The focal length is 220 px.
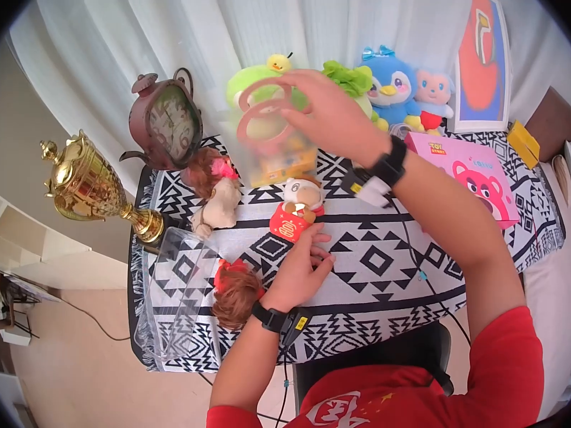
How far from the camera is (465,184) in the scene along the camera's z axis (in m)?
0.374

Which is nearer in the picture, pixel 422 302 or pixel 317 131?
pixel 317 131

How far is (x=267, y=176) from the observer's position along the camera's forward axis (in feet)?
1.537

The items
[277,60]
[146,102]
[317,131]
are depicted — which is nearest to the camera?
[317,131]

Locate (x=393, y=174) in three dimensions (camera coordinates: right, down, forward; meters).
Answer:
(0.119, -0.045, 0.219)

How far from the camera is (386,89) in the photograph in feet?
1.339

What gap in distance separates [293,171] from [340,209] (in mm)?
127

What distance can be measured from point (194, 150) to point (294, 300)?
394 millimetres

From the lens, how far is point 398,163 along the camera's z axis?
21.3 cm

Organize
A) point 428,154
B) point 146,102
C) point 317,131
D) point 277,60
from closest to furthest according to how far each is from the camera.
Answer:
point 317,131 → point 146,102 → point 277,60 → point 428,154

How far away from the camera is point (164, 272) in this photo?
1.405 ft

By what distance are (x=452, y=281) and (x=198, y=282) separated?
0.543 m

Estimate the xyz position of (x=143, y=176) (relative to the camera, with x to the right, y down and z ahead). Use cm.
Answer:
(-42.5, -11.7, 55.5)

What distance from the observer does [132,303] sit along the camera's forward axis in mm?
406

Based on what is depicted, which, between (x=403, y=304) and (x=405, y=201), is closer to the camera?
(x=405, y=201)

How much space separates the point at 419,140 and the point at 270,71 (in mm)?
366

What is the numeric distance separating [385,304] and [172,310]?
43.6 centimetres

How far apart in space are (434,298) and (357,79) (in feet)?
1.530

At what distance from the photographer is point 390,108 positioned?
1.534 ft

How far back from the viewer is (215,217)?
0.421 metres

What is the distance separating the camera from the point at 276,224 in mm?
416

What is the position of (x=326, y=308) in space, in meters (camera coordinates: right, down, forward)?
(0.076, 0.175, 0.374)

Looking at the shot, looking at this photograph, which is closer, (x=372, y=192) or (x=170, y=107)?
(x=372, y=192)
